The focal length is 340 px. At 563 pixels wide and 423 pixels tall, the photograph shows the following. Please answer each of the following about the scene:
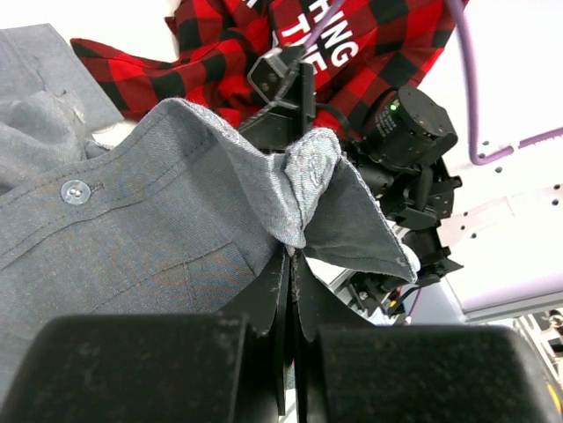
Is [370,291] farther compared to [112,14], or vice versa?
[370,291]

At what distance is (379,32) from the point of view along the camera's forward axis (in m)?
0.424

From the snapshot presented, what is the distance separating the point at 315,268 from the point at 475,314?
56.2cm

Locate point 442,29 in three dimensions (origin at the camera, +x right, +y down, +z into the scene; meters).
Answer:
(0.183, -0.214, 0.399)

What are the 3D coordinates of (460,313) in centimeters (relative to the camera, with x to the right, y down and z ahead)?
(43.1, 25.0, 84.2)

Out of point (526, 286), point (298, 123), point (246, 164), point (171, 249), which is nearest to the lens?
point (246, 164)

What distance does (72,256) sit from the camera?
0.173 metres

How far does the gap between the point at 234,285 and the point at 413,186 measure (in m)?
0.251

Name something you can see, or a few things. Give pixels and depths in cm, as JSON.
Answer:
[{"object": "shirt", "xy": [132, 220], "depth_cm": 17.5}]

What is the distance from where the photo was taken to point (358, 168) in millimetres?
329

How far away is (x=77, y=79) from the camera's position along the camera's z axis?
0.359 metres

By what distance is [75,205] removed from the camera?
180 millimetres

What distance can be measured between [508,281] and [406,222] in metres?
0.593

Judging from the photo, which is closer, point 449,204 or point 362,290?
point 449,204

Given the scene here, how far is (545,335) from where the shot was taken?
124.2 centimetres

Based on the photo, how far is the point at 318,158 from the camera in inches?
5.31

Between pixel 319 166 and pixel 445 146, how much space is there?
0.223 meters

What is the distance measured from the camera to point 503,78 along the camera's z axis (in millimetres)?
639
